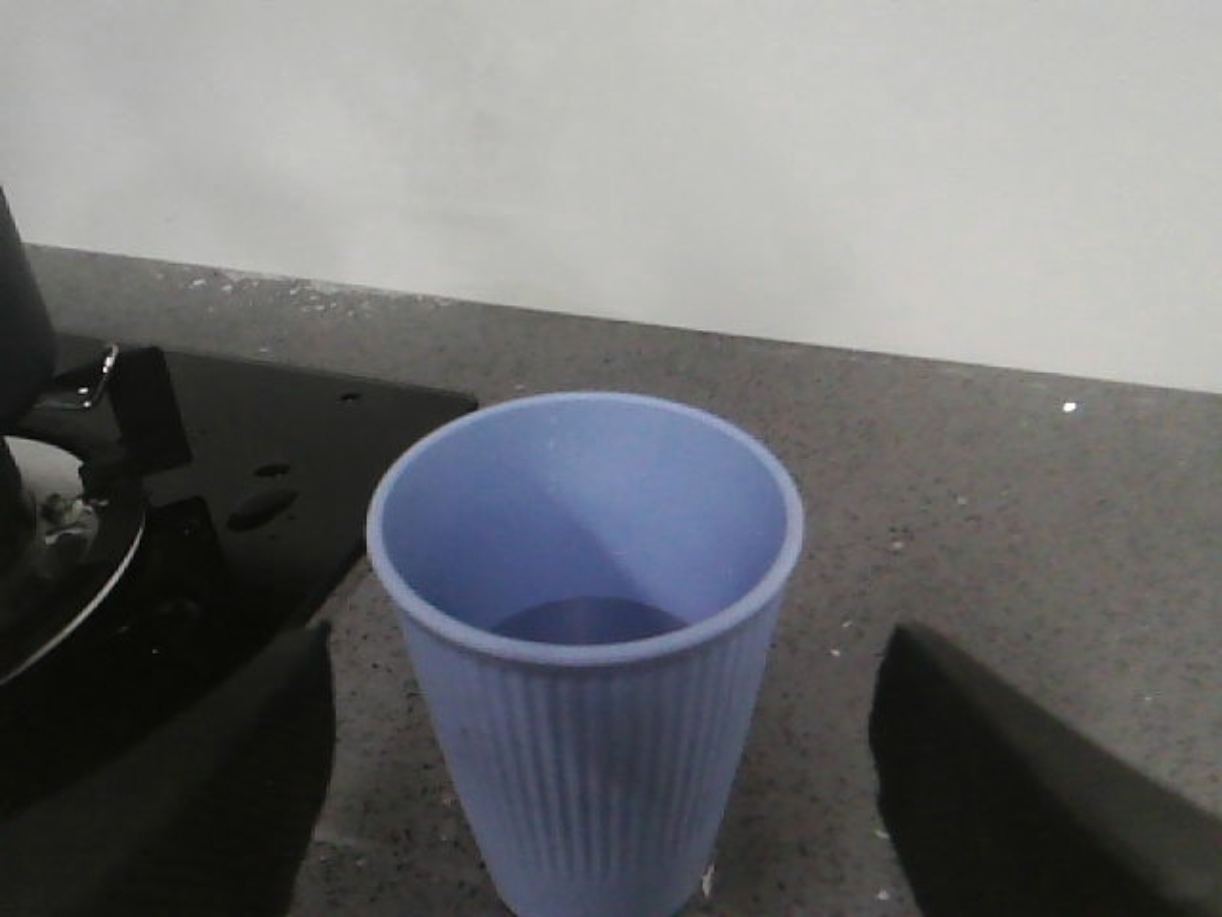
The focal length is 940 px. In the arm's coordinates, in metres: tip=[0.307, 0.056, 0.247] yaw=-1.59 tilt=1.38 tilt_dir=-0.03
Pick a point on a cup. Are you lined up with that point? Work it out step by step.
Cup: at (583, 652)
Where the gripper would land if lowered straight down: below the picture
Offset right in the picture ≈ -0.007 m
Offset up in the picture ≈ 0.028 m
Picture right, in the arm's axes = (cos(yaw), sin(yaw)) = (cos(-1.59), sin(-1.59)) = (-0.019, -1.000)
Picture up, in the arm's axes = (-sin(yaw), cos(yaw)) = (1.000, -0.019)
Move = offset right × picture right + offset up × picture up = -0.007 × (-0.019, -1.000) + 0.028 × (1.000, -0.019) = (0.028, 0.006) m
Goal = tip + move = (0.307, 0.056) + (0.028, 0.006) = (0.335, 0.062) m
Length of the move = √(0.028² + 0.006²) = 0.029 m
Lined up (within 0.02 m)? 0.029 ≥ 0.02, so no
